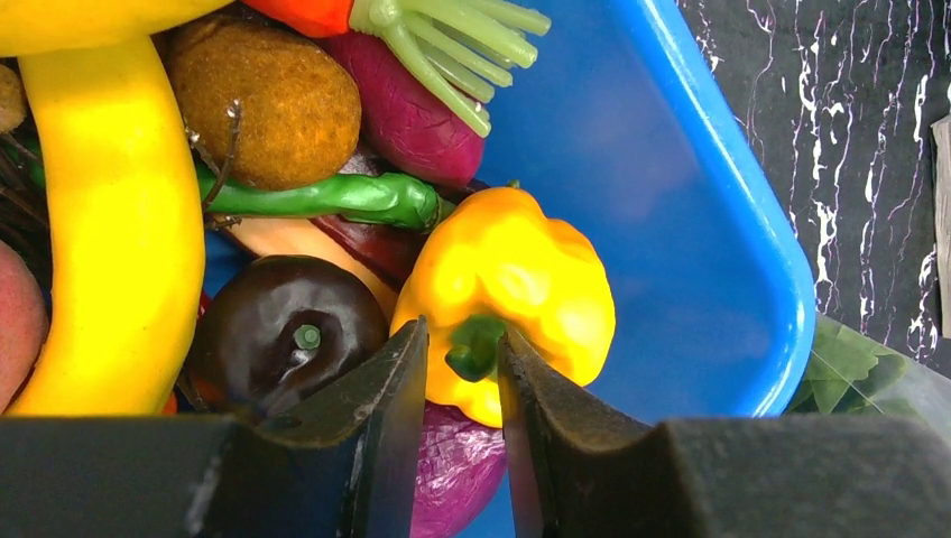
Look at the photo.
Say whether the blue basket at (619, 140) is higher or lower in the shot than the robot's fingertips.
higher
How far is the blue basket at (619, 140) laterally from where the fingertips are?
0.051 meters right
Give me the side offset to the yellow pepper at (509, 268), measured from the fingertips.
0.014 meters right
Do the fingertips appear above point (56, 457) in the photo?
yes
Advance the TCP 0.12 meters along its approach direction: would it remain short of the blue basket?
no
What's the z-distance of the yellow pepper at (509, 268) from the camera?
0.141 meters
